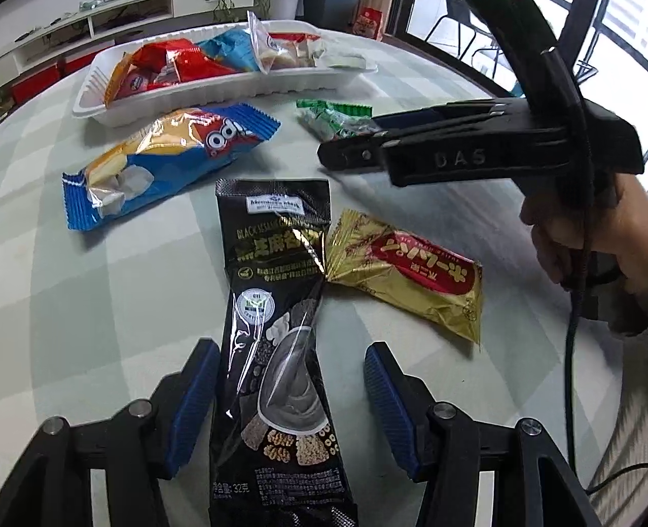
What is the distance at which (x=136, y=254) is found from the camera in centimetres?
14.5

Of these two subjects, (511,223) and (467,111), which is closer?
(467,111)

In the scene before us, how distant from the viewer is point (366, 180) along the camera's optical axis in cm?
20.1

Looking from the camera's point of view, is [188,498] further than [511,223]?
No

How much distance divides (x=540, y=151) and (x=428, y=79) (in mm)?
353

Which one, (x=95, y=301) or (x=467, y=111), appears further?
(x=467, y=111)

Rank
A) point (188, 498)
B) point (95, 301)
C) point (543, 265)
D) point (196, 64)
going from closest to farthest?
point (188, 498) < point (95, 301) < point (543, 265) < point (196, 64)

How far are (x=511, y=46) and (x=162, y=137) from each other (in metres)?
0.18

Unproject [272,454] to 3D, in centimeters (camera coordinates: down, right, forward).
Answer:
(6.6, -1.6, 9.3)

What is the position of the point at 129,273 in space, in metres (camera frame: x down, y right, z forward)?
(0.005, -0.099, 0.138)

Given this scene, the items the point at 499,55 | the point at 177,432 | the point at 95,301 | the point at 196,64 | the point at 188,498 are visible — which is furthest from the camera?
the point at 499,55

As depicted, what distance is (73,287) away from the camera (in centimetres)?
12.7

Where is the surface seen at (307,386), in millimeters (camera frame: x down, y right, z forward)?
(46, -6, 112)

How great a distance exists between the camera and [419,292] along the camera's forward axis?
0.461ft

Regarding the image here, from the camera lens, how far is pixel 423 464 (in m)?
0.06

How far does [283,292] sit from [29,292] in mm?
149

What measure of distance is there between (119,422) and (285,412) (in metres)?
0.06

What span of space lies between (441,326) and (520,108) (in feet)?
0.41

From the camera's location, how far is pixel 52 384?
9.7 centimetres

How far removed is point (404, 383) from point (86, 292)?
0.15 meters

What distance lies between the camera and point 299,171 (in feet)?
0.64

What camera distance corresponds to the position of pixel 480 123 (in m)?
0.12

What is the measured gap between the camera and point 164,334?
0.12 metres
